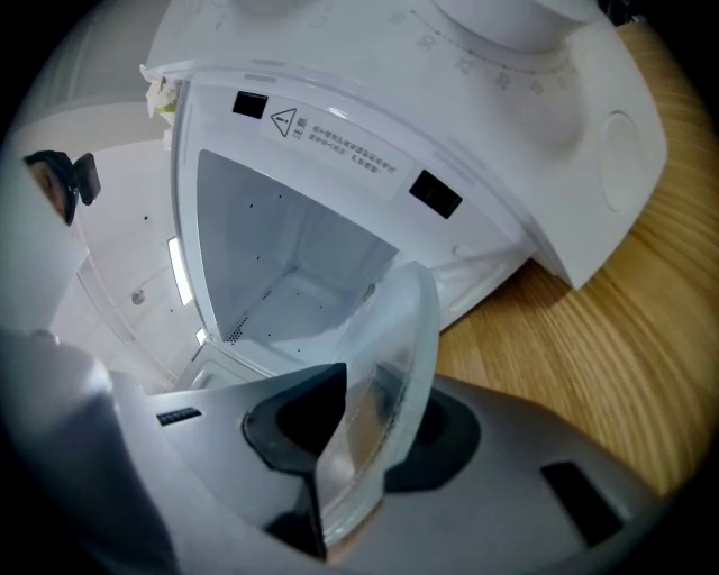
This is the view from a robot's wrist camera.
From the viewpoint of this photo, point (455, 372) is 4.1 inches away.
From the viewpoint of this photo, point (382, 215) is 3.0 inches away.
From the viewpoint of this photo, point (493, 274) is 3.2 inches away.
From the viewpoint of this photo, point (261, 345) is 10.1 inches away.
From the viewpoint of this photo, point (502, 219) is 2.5 inches away.
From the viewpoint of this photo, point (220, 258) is 5.7 inches away.
